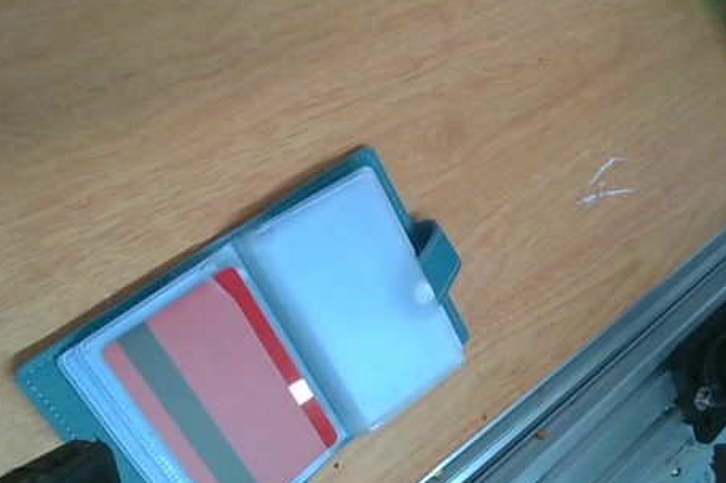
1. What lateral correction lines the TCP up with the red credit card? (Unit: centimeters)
7.4cm to the left
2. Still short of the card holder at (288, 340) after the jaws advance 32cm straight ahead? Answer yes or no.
no
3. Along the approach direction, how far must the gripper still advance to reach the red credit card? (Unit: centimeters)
11.2cm
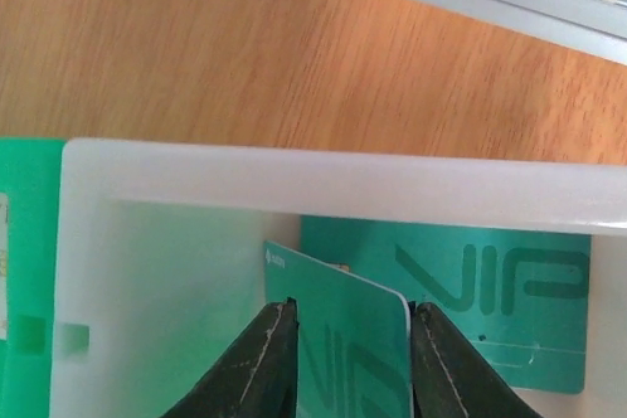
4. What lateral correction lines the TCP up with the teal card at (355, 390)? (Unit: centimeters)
0.1cm to the right
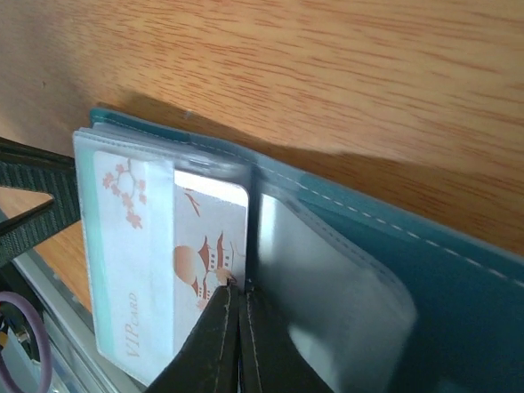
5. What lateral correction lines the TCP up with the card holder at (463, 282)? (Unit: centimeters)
4.2cm to the right
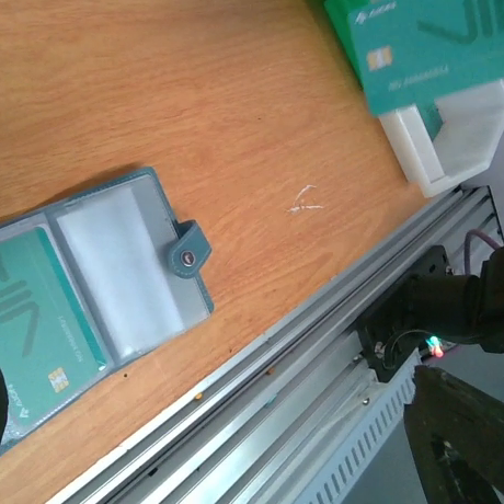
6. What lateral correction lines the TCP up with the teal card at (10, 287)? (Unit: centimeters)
9.7cm to the left
